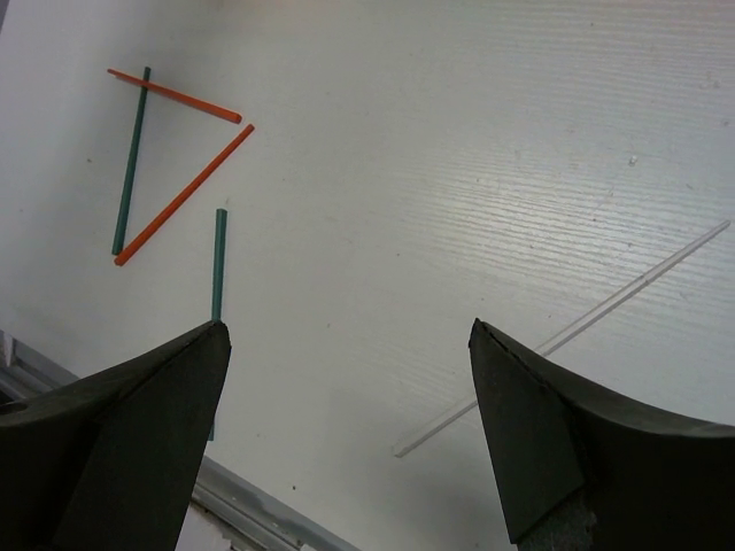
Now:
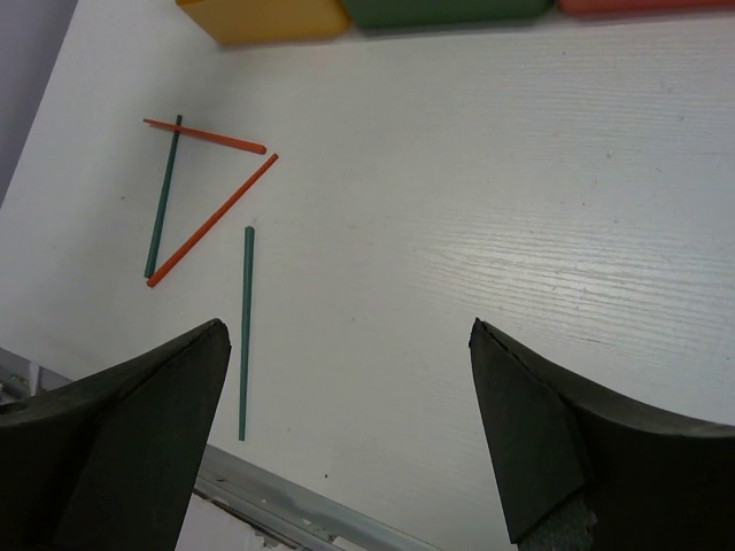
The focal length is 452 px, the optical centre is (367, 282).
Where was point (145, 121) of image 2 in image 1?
[110, 71]
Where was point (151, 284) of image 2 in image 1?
[119, 262]
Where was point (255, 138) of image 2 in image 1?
[229, 103]
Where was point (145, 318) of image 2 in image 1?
[114, 299]
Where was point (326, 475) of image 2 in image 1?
[294, 487]
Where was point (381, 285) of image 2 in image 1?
[361, 290]
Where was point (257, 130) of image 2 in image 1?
[232, 94]
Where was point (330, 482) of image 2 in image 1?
[299, 494]
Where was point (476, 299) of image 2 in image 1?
[463, 317]
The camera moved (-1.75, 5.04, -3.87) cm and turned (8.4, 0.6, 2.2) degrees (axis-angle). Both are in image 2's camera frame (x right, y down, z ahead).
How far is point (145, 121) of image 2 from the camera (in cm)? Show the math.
Same point in image 1: (110, 71)
Lens distortion: small
Corrected for the turn = (110, 71) rotated by (-8.4, -0.6, -2.2) degrees = (111, 155)
Shift in x = 111 - 145 = -34 px
Pixels from centre = 111 - 367 = -256 px
Depth = (focal length · move right - pixels from centre · move ahead) / shift = (452 · (-1.75) - (-256) · (-3.87)) / (-34) = (-791 - 990.72) / (-34) = -1781.72 / (-34) = 52.4 cm
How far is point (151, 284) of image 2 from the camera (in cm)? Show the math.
Same point in image 1: (119, 262)
Lens distortion: small
Corrected for the turn = (119, 262) rotated by (-8.4, -0.6, -2.2) degrees = (112, 338)
Shift in y = 338 - 284 = 54 px
Pixels from centre = 338 - 282 = 56 px
Depth = (focal length · move down - pixels from centre · move ahead) / shift = (452 · 5.04 - 56 · (-3.87)) / 54 = (2278.08 - (-216.72)) / 54 = 2494.8 / 54 = 46.2 cm
